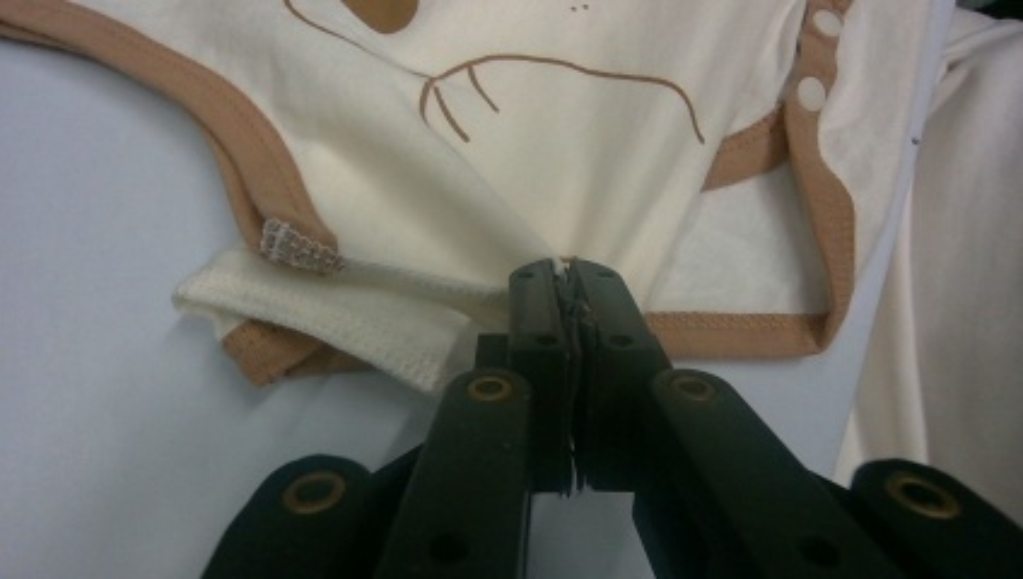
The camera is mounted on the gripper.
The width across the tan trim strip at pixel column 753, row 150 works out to 1.2 cm.
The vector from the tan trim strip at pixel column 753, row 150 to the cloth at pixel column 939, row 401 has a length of 8.6 cm.
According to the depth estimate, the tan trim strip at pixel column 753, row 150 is 13.2 cm from the camera.
